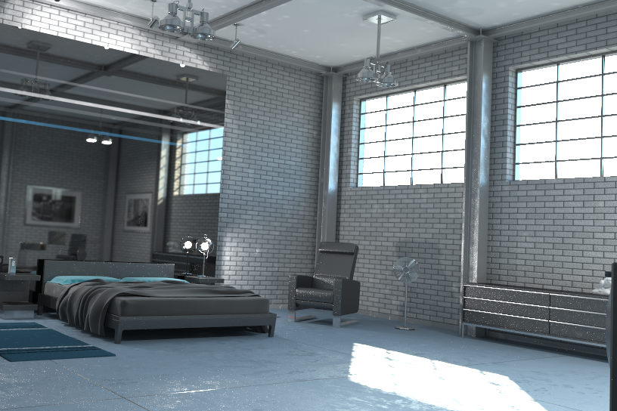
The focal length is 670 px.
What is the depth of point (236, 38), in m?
9.168
